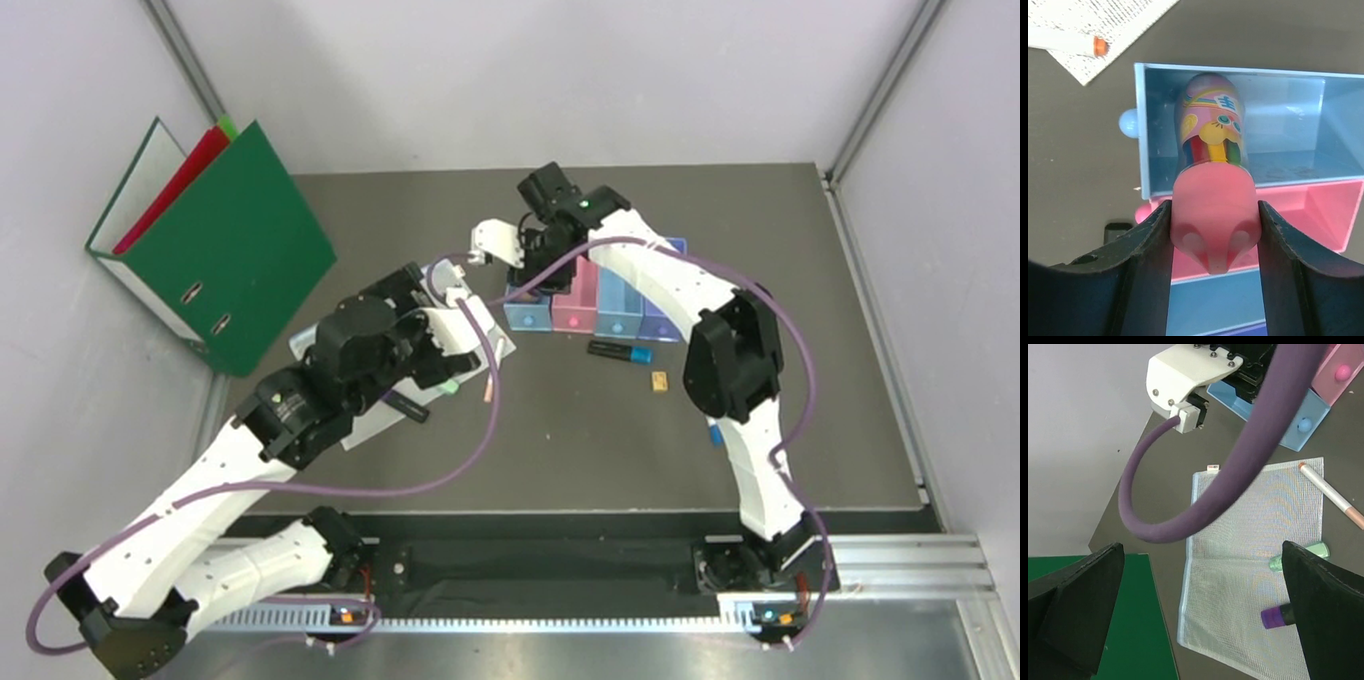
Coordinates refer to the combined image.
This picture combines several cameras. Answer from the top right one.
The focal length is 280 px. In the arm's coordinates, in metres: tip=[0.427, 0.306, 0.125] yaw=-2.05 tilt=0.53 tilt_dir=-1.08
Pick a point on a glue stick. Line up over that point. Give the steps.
Glue stick: pixel (1209, 133)
Spot straight below the gripper: (1217, 207)
Offset right in the image: about -0.001 m
Offset up in the image: about 0.038 m
Image right, in the arm's axes = (cos(yaw), sin(yaw)) = (cos(-2.05), sin(-2.05)) = (-0.461, -0.887)
Image up, in the arm's axes = (-sin(yaw), cos(yaw)) = (0.887, -0.461)
Move = offset right * image right + offset up * image up = -0.001 * (-0.461, -0.887) + 0.038 * (0.887, -0.461) = (0.034, -0.017) m
New position = tip + move = (0.427, 0.306) + (0.034, -0.017) = (0.461, 0.289) m
Distance to move = sqrt(0.034^2 + (-0.017)^2) = 0.038 m
Lined up before moving (within 0.02 m)? 0.038 >= 0.02, so no
